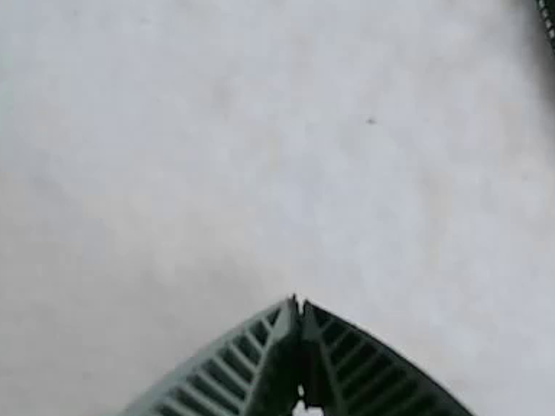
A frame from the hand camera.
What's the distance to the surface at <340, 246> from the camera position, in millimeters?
about 146 millimeters
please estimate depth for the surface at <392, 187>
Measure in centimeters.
about 14.7 centimeters
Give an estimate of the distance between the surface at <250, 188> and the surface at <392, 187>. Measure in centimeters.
about 3.2 centimeters
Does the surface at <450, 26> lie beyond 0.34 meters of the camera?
no
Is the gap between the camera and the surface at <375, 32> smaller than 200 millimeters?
yes
